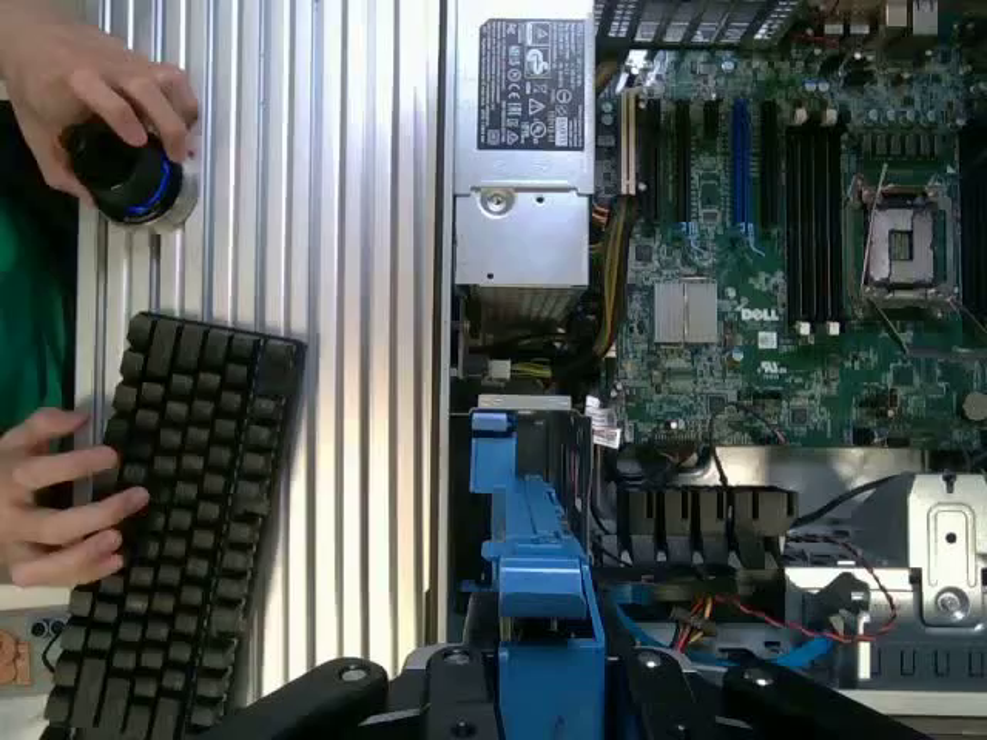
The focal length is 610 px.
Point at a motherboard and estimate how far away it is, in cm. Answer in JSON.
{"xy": [807, 269], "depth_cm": 41.9}
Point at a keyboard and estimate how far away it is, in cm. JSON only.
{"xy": [196, 430], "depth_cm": 40.9}
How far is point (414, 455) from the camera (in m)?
0.45
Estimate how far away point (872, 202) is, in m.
0.42
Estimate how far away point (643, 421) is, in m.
0.42
